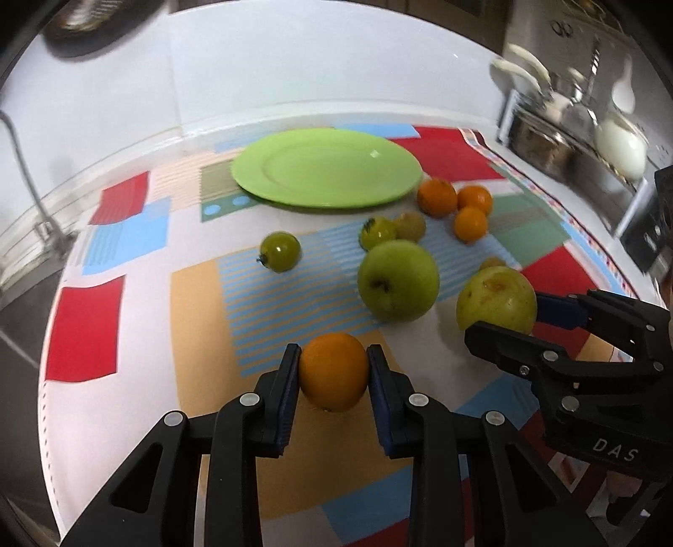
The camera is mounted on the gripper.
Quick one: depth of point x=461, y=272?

0.190 m

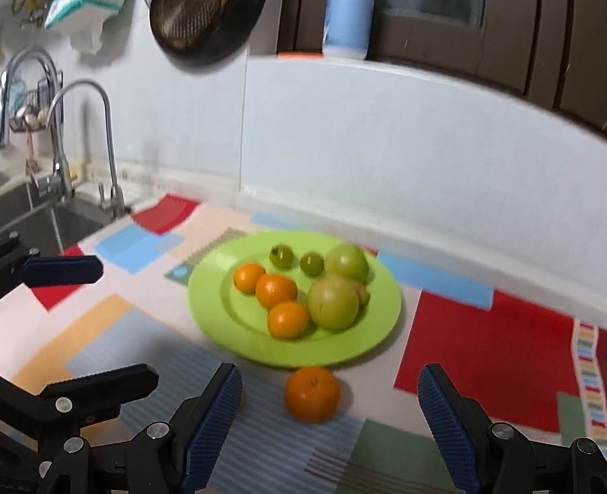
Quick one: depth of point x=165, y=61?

0.439 m

